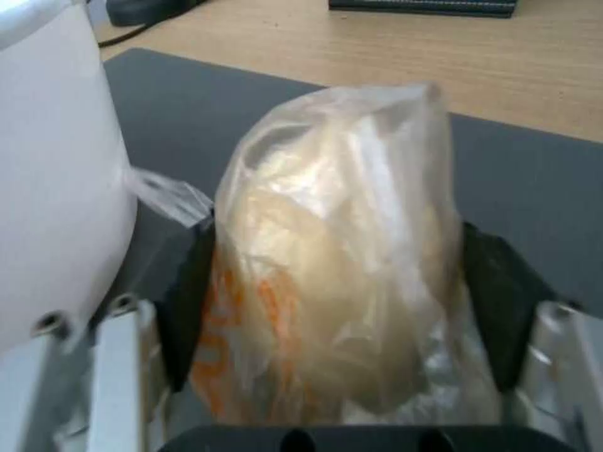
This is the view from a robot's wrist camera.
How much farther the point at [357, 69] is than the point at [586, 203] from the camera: 11.3 centimeters.
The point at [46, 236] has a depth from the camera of 12.4 centimeters.
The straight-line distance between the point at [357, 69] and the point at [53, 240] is 21.3 centimeters.
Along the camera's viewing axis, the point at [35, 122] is 11.4 centimeters out.
